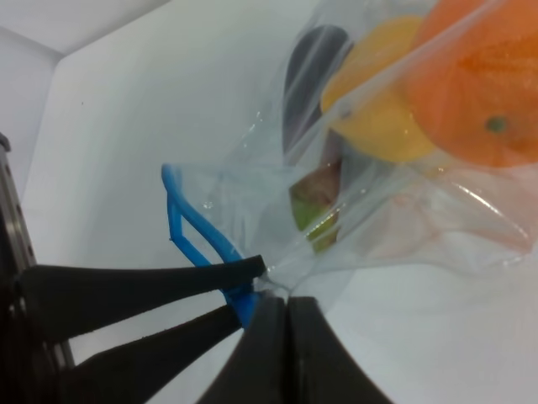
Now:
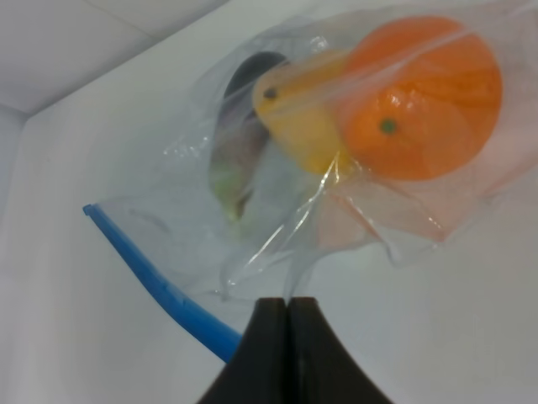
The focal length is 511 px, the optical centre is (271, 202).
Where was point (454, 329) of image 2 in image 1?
out of view
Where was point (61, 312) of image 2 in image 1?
[93, 261]
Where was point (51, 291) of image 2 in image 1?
[83, 238]
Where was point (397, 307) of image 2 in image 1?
[482, 286]
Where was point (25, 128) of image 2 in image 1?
[59, 68]
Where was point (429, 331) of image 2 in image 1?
[520, 314]
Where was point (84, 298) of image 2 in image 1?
[118, 248]
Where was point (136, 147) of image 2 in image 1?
[181, 94]
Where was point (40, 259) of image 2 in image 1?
[72, 205]
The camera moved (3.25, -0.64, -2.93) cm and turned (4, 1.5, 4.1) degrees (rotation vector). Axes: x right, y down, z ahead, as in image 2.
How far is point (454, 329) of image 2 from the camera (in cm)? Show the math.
Same point in image 1: out of view, so can't triangulate
Depth ~ 26.6 cm
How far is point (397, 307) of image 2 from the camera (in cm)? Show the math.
Same point in image 1: (482, 286)
Lens distortion: small
With the camera's turn undone = (482, 286) rotated by (-4, -1.5, -4.1) degrees = (476, 307)
Shift in x = 476 - 397 = 79 px
Pixels from centre = 476 - 271 = 205 px
Depth = (focal length * move right - pixels from centre * move ahead) / shift = (511 * 3.25 - 205 * (-2.93)) / 79 = (1660.75 - (-600.65)) / 79 = 2261.4 / 79 = 28.6 cm
